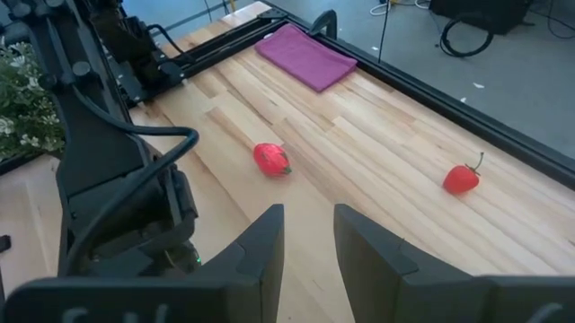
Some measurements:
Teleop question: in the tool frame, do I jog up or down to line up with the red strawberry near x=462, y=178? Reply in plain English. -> For pointing at the red strawberry near x=462, y=178, the required vertical shift in the tool frame is down.
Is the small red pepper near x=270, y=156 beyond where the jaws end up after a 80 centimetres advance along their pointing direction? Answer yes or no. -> No
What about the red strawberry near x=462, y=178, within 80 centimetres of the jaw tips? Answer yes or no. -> Yes
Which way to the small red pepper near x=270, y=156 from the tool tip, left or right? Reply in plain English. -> Left!
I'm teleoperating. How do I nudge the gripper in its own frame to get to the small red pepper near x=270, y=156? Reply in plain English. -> Move 3.4 centimetres to the left, 9.7 centimetres down and 33.8 centimetres forward.
